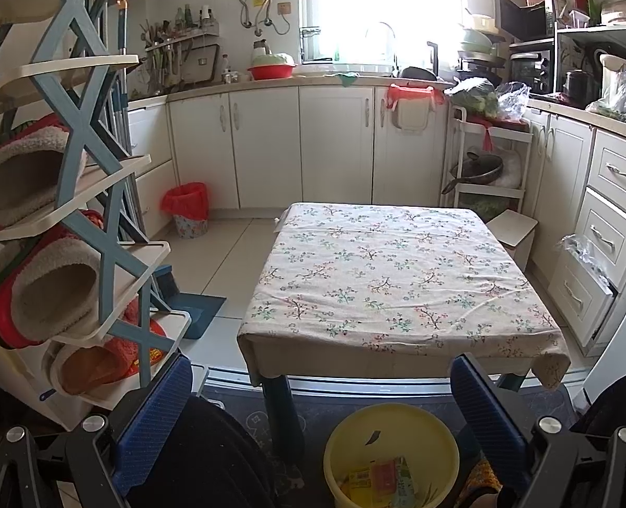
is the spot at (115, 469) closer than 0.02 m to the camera no
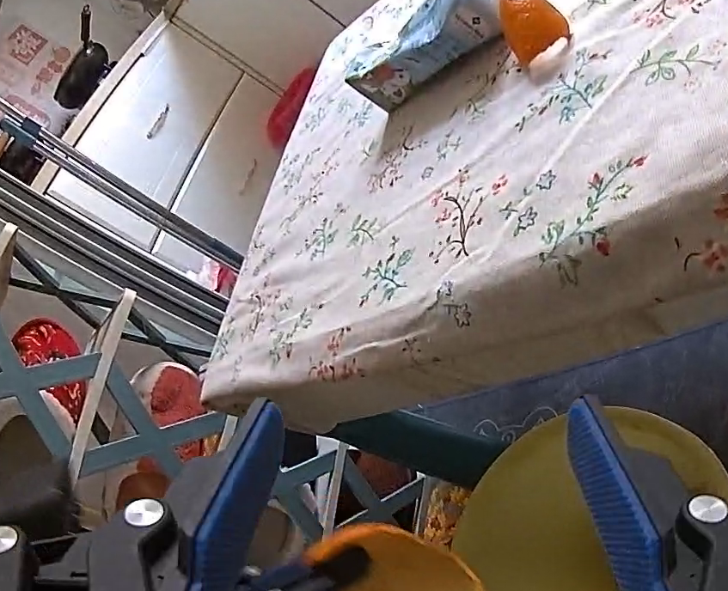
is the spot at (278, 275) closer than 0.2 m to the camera no
